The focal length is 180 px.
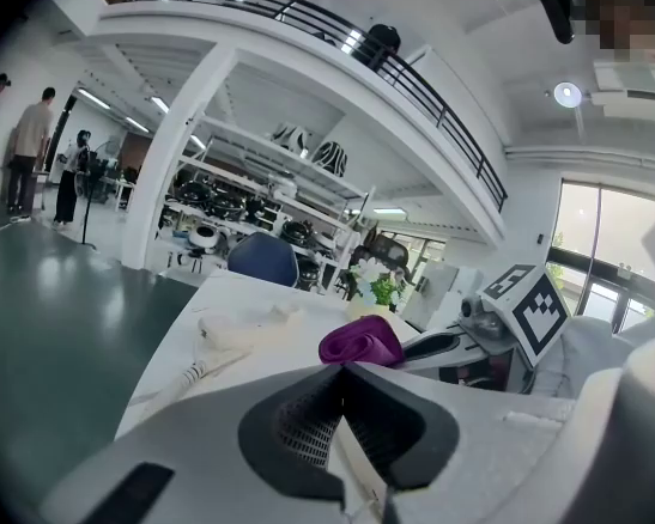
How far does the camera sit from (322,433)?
7.0cm

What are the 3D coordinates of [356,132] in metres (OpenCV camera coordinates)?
(0.372, -1.825, 2.222)

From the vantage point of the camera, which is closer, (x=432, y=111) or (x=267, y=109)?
(x=432, y=111)

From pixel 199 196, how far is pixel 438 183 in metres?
2.887

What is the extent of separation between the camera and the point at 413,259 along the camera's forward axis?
478.0 cm

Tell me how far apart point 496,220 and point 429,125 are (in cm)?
228.8

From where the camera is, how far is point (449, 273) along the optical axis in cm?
342.7

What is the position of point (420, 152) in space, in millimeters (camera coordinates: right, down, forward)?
(1092, -1334, 1833)

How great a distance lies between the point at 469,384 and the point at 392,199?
3.969 meters

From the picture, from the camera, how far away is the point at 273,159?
6.295 ft

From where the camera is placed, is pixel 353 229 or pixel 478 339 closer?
pixel 478 339

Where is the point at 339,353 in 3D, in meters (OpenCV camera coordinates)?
(0.012, 0.096, 0.176)

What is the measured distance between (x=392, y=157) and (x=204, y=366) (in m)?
3.108

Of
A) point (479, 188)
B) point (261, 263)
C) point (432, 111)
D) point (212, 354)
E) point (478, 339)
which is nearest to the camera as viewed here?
point (478, 339)

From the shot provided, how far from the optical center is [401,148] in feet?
6.153

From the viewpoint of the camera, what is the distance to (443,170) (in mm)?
1988

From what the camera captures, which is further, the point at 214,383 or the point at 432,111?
the point at 432,111

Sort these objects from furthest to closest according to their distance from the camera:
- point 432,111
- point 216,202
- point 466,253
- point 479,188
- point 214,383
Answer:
1. point 466,253
2. point 479,188
3. point 432,111
4. point 216,202
5. point 214,383

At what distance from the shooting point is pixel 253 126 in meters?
3.132

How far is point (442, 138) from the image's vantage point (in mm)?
1777

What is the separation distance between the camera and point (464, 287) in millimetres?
3067

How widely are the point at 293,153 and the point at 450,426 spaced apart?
1.937 meters

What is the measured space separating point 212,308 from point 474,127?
4441 millimetres
